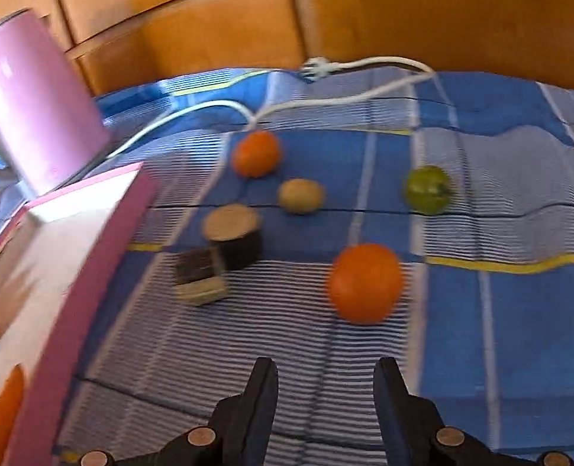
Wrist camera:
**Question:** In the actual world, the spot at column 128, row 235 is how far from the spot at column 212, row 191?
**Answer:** About 3 inches

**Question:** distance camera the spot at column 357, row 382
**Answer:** About 6 inches

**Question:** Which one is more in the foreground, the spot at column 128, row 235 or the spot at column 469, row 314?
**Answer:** The spot at column 469, row 314

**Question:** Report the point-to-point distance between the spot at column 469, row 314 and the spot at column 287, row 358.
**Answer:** About 4 inches

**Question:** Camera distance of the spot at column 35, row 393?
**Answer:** About 6 inches

